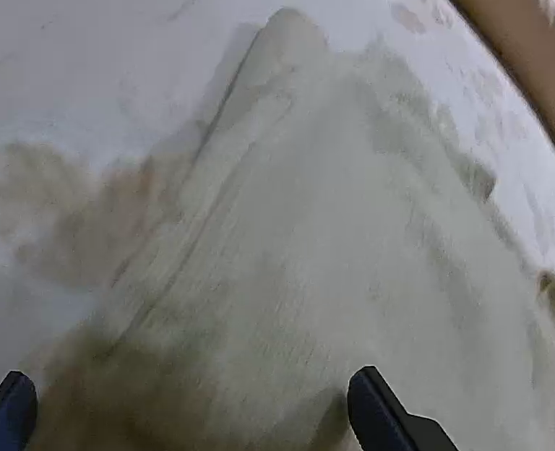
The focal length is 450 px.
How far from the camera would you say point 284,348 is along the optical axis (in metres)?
0.143

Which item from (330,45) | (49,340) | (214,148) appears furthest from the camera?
(330,45)

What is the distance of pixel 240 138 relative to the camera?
0.178m

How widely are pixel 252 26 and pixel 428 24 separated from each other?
0.343 metres

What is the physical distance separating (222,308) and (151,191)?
4.6cm

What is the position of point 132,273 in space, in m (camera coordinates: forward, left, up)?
(0.130, 0.044, -0.014)

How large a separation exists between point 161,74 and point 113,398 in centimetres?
12.5

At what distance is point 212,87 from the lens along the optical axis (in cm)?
18.7

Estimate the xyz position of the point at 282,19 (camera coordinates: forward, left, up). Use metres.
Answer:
(0.249, -0.007, 0.123)

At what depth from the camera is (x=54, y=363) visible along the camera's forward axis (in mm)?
106

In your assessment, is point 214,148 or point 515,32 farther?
point 515,32

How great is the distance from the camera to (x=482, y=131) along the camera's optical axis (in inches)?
16.82

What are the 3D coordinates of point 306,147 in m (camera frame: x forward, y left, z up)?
(0.196, -0.013, 0.035)

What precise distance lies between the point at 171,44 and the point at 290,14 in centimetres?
10.9

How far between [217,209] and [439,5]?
1.956 feet

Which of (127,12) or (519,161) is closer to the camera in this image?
(127,12)

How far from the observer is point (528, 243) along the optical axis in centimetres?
40.1

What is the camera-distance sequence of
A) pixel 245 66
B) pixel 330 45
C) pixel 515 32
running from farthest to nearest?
pixel 515 32 > pixel 330 45 > pixel 245 66

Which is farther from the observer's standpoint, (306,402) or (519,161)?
(519,161)

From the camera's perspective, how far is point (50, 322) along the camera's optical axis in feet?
0.357

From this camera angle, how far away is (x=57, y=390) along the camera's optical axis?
0.103 m

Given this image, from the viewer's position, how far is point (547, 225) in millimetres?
484

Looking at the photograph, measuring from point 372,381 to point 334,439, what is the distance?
0.035 metres
